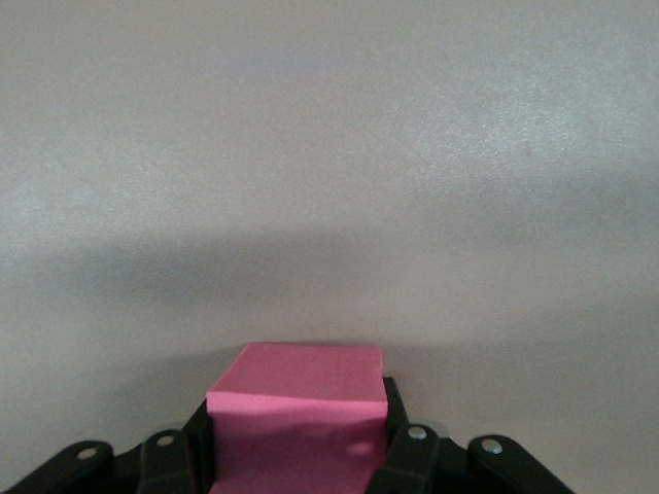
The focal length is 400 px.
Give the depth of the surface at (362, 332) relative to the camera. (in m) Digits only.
0.176

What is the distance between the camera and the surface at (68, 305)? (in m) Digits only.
0.182

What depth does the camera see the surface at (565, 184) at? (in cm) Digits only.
16.6

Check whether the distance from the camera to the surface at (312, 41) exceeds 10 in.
Nope.

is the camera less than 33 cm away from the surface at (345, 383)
Yep.

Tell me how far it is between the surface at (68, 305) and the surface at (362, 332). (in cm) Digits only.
13.6

